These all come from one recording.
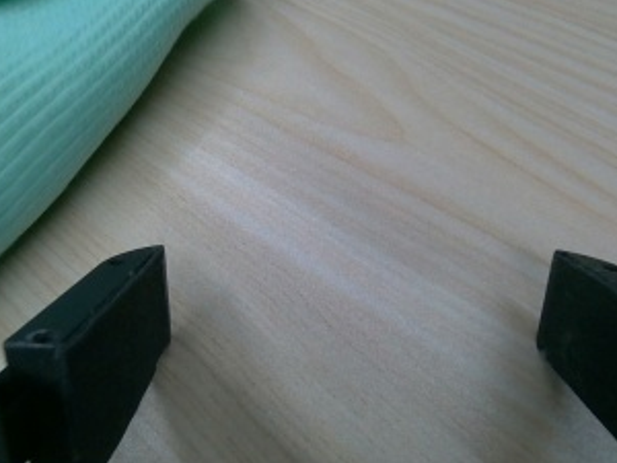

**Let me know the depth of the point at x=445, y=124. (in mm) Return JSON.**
{"answer_mm": 132}

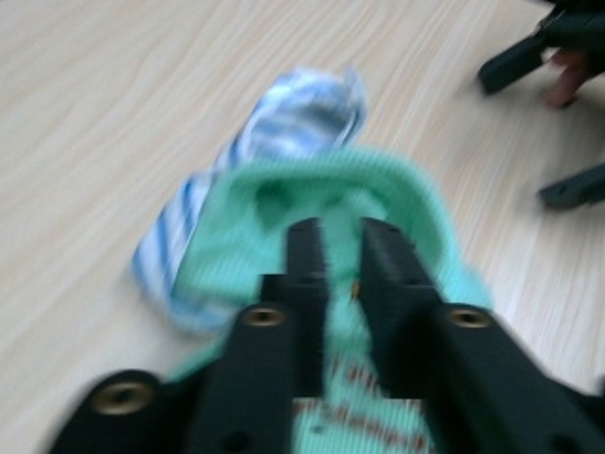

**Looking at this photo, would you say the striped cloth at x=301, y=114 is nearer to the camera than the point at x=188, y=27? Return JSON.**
{"answer": true}

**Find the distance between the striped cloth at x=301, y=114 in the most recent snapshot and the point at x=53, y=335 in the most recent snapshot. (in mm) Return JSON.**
{"answer_mm": 167}

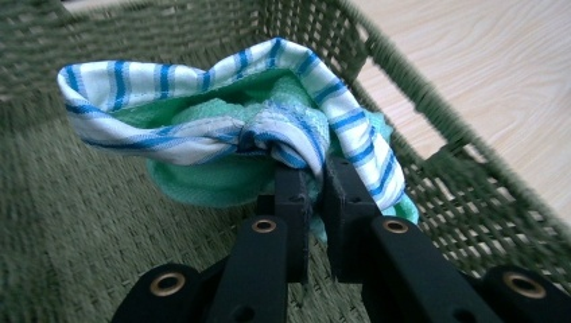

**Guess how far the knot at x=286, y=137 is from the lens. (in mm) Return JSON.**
{"answer_mm": 95}

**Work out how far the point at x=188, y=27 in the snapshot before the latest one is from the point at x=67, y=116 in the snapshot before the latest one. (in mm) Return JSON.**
{"answer_mm": 107}

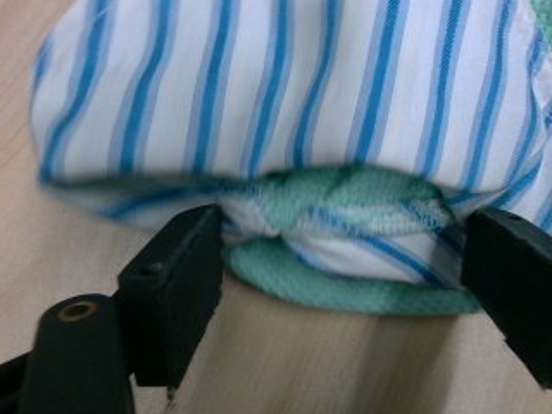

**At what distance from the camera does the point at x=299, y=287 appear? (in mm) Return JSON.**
{"answer_mm": 105}

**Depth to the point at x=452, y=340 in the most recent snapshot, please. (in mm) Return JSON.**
{"answer_mm": 102}

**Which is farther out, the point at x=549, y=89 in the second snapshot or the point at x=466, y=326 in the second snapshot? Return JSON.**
{"answer": "point at x=549, y=89 in the second snapshot"}

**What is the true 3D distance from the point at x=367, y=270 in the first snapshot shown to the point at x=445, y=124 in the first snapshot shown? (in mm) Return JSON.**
{"answer_mm": 54}

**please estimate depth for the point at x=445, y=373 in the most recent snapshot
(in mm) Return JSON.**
{"answer_mm": 100}

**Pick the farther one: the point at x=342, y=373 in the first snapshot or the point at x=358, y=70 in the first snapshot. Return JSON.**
{"answer": "point at x=358, y=70 in the first snapshot"}

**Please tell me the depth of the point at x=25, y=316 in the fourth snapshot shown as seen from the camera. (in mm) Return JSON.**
{"answer_mm": 108}

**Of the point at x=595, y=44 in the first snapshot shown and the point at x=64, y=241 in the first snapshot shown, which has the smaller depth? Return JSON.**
{"answer": "point at x=64, y=241 in the first snapshot shown"}

